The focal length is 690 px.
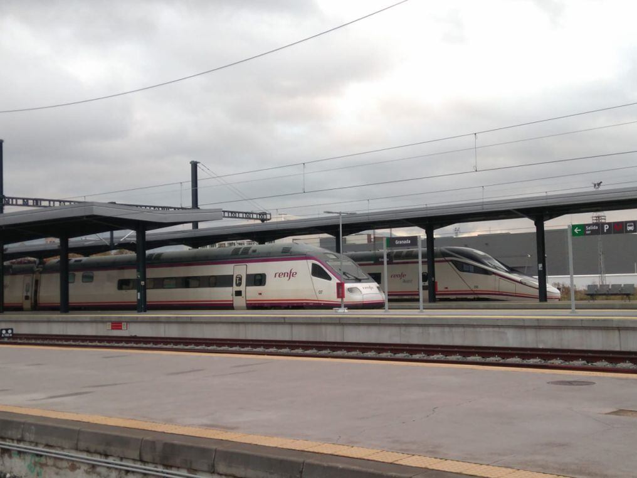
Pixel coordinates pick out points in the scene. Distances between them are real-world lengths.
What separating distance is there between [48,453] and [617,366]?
10.1 metres

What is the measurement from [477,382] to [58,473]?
5.71 m

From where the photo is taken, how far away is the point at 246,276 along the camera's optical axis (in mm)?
27797

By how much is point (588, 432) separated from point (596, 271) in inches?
2169

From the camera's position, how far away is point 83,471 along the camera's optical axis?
22.7 feet

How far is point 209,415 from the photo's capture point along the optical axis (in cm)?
788

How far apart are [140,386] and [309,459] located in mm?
5473

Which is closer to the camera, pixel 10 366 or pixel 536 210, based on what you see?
pixel 10 366

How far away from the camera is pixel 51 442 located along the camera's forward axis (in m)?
7.30

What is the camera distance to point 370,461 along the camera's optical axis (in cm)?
556

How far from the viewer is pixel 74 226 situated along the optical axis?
29172 millimetres

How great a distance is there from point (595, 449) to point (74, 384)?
7979 millimetres

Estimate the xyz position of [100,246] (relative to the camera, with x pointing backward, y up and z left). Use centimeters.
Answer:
(-4066, -43, 1285)

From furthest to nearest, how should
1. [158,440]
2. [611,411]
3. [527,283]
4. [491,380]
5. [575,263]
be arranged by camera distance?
[575,263] > [527,283] > [491,380] > [611,411] > [158,440]

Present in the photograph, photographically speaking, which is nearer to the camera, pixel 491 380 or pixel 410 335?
pixel 491 380

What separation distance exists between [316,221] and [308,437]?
24.7 metres

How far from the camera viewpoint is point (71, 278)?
35687 mm

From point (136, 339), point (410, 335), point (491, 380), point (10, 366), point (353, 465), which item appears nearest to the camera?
point (353, 465)

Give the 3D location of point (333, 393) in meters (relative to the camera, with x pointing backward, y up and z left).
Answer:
(-9.29, -2.08, -0.20)

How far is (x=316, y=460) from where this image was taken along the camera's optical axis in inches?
221

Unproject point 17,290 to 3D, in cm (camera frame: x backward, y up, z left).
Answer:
(-3856, -286, 1685)

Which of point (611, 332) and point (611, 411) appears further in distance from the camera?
point (611, 332)

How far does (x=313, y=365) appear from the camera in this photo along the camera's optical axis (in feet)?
41.7
